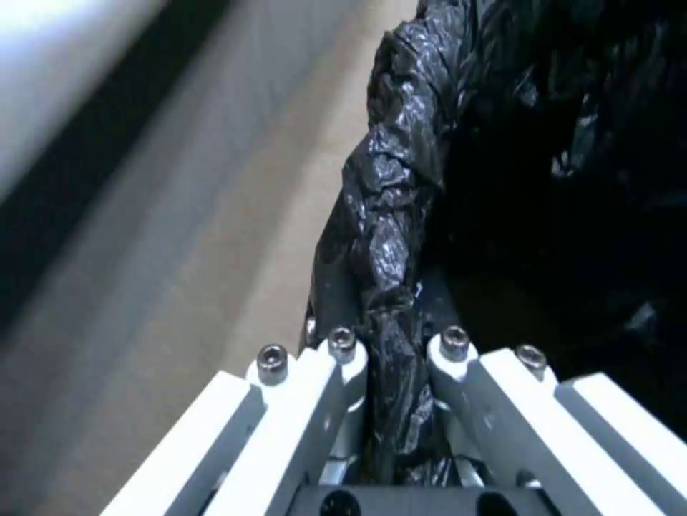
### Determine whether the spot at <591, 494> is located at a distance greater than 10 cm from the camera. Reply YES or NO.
NO

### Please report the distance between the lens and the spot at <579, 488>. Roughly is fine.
5 cm

